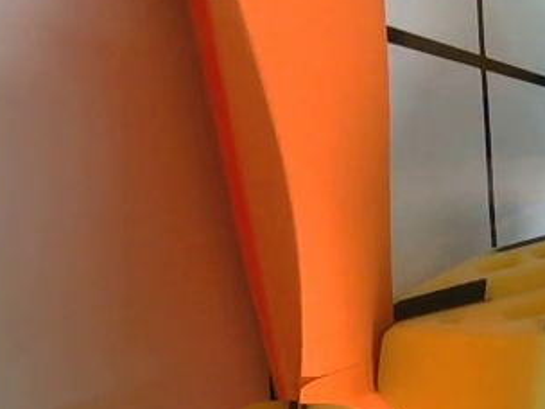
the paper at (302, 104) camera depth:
5 inches
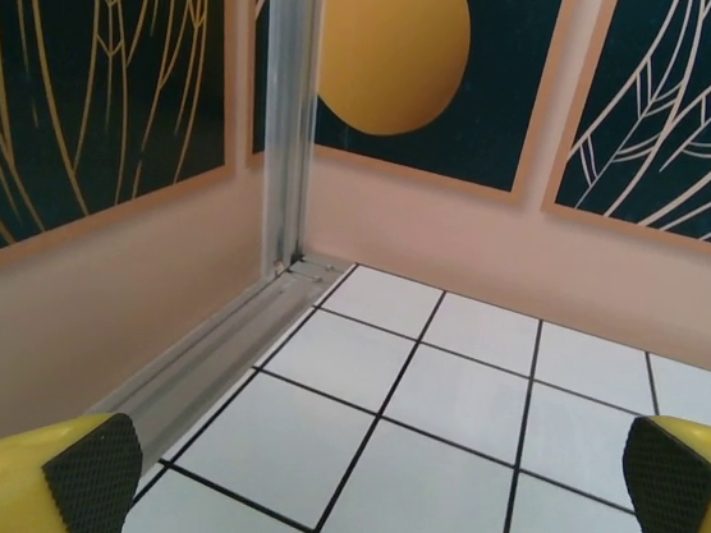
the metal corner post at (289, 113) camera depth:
20 inches
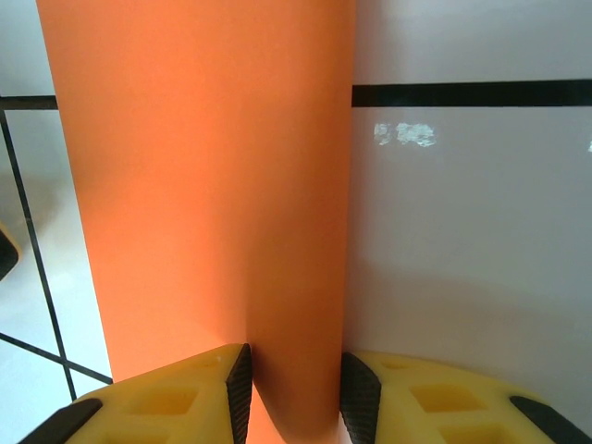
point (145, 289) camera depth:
4 inches
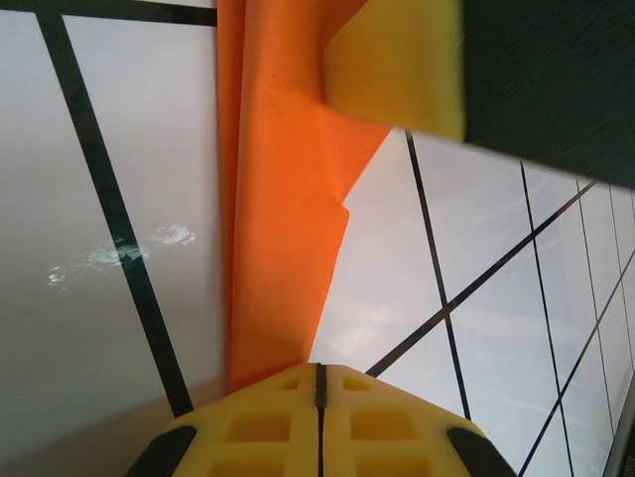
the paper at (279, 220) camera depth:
4 inches
